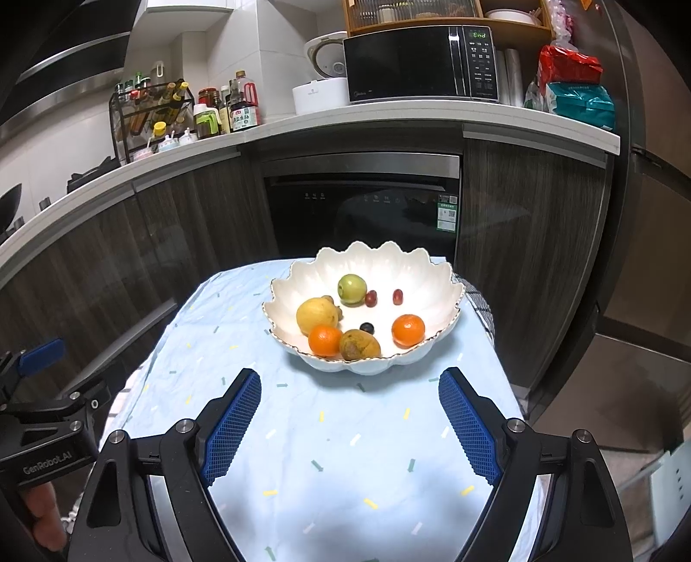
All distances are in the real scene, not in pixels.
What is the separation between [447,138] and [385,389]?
47.9 centimetres

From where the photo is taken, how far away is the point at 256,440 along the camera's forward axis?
257 millimetres

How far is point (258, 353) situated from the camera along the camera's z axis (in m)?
0.374

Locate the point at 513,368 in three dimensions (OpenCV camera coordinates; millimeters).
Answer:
(484, 210, 657)

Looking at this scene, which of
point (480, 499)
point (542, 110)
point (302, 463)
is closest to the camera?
point (480, 499)

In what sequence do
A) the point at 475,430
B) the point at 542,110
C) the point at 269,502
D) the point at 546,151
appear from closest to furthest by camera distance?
1. the point at 475,430
2. the point at 269,502
3. the point at 546,151
4. the point at 542,110

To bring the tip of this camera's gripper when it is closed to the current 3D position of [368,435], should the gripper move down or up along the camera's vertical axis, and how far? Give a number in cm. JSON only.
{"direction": "down", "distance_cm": 11.0}

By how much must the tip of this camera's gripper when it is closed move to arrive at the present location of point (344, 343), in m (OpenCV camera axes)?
(-0.006, 0.013, 0.159)

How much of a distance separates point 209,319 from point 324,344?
0.262 m

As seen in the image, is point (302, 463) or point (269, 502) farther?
point (302, 463)

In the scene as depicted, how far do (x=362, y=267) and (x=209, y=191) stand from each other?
523mm

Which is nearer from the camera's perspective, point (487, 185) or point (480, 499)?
point (480, 499)

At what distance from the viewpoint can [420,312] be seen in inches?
15.85

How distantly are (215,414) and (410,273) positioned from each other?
40.8 centimetres

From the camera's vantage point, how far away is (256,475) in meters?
0.219

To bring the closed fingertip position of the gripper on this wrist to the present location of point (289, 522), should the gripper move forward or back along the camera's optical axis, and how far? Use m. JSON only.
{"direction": "forward", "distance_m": 0.047}

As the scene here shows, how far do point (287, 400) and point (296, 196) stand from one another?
0.608m

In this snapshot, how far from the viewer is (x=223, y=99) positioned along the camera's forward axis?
2.439 ft

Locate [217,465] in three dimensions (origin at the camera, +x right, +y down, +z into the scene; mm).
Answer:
(-42, 54, 66)

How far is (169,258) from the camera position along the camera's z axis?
0.599m

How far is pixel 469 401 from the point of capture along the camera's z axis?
8.6 cm

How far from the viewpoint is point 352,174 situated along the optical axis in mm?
606

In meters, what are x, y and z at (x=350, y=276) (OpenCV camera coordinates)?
(0.002, -0.033, 0.424)

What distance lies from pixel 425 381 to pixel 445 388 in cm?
21.3

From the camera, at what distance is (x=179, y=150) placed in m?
0.502

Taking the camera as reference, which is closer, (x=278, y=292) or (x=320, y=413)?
(x=320, y=413)

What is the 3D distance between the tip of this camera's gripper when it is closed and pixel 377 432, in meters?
0.171
